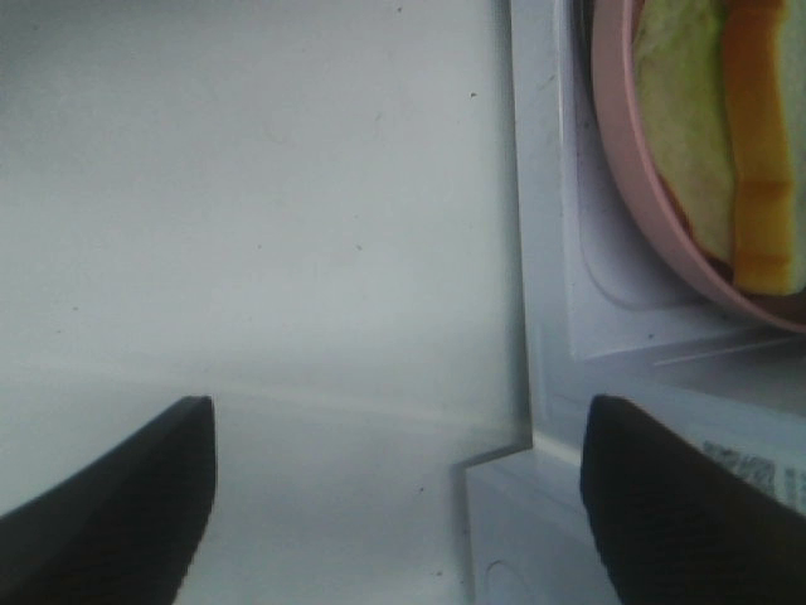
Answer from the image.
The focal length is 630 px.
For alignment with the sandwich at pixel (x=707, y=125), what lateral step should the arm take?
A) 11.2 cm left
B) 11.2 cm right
B
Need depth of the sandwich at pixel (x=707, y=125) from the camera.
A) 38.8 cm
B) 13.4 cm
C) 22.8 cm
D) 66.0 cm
C
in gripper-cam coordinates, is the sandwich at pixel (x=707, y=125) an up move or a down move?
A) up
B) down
A
